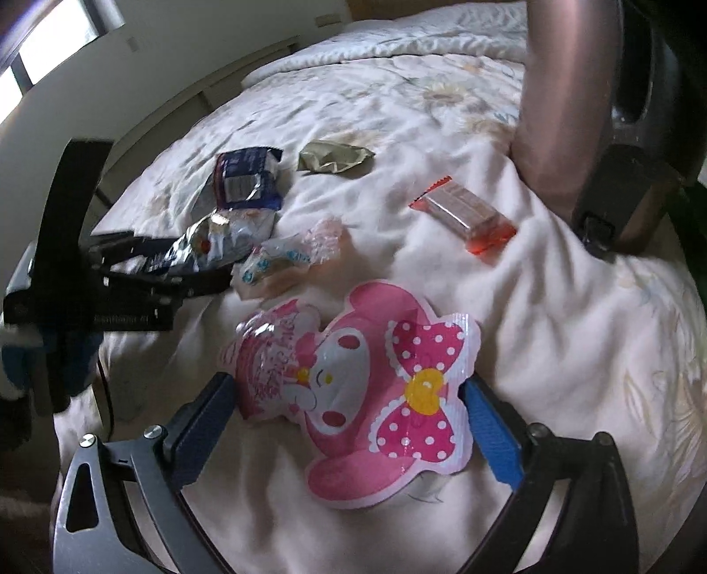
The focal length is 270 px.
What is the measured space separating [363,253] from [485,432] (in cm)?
10.6

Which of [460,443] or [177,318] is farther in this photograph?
[177,318]

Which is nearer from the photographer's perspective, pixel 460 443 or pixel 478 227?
pixel 460 443

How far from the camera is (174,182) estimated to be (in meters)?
0.292

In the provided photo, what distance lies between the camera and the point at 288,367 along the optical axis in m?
0.112

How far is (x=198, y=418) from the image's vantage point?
0.251ft

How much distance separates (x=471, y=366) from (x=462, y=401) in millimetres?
15

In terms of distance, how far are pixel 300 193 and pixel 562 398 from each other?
0.205 meters

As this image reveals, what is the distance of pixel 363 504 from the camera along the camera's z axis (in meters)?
0.084

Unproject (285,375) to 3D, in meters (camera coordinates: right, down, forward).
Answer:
(-0.025, 0.034, 0.111)

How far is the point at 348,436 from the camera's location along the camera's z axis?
10.0 centimetres

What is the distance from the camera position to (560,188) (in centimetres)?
12.1

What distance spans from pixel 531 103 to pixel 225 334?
0.809ft

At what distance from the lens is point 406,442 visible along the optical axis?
0.093 m

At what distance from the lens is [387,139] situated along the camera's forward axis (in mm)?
200

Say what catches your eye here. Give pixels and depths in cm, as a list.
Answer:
- orange wafer bar (464, 212): 12.9 cm
- pink character-shaped pouch (353, 389): 10.6 cm

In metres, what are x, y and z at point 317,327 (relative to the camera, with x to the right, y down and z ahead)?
(-0.012, 0.014, 0.121)

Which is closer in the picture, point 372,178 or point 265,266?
point 265,266
